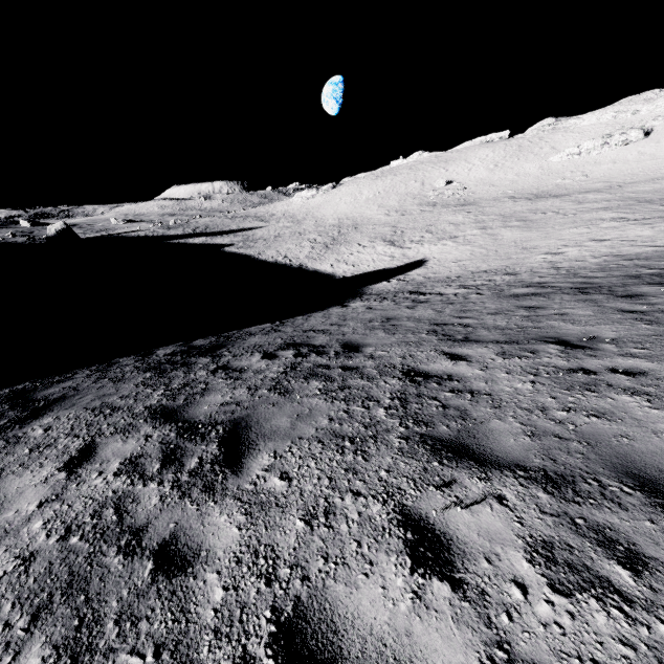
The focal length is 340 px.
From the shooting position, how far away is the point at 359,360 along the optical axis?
6.70m

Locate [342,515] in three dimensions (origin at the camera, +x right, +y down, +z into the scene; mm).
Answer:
(94, 1539, 2809)

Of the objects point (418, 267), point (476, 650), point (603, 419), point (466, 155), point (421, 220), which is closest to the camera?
point (476, 650)

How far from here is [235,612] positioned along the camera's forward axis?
2.22m

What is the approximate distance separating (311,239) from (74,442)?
47.9 meters

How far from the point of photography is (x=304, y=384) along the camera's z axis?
18.7ft

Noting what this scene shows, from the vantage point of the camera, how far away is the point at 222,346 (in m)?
9.75

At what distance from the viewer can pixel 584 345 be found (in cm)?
579

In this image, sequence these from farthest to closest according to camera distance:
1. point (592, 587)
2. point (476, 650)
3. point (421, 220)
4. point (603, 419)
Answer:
1. point (421, 220)
2. point (603, 419)
3. point (592, 587)
4. point (476, 650)

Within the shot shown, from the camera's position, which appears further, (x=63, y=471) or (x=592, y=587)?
(x=63, y=471)

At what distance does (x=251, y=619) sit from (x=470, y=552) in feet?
5.04

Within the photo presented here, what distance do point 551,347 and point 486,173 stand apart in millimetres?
67916

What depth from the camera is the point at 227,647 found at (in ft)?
6.66

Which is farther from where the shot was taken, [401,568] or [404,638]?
[401,568]

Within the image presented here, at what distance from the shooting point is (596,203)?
35.1 m

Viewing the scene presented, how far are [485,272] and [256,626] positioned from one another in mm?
22938

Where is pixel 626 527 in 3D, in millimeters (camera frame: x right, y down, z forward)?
(2082, 1378, 2364)

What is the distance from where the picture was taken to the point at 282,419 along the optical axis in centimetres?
449

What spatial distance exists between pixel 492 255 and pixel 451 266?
11.4 feet

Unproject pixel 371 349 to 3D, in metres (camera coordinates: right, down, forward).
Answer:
(0.86, 0.37, 7.32)

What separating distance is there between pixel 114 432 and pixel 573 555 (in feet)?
17.1

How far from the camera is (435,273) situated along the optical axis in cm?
2635

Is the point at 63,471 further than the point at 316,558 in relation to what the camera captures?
Yes
